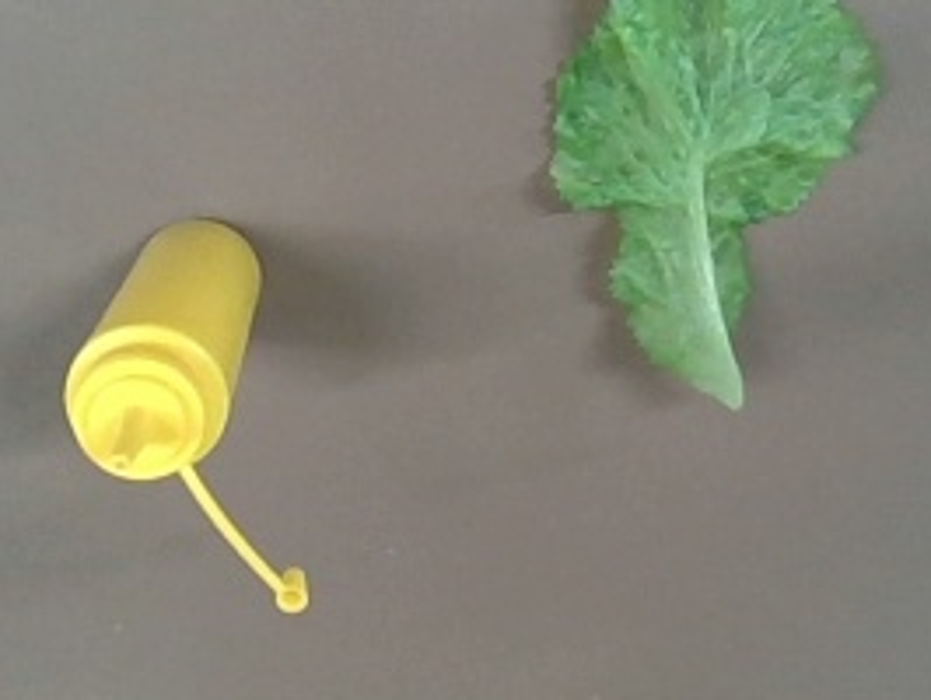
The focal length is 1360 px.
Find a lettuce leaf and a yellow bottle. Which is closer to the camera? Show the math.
Lettuce leaf: at (722, 82), depth ≈ 49.5 cm
Yellow bottle: at (155, 369), depth ≈ 38.5 cm
Compare the depths: 38.5 < 49.5
Answer: yellow bottle
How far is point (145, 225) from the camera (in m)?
0.519
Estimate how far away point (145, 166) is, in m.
0.511
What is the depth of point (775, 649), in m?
0.602
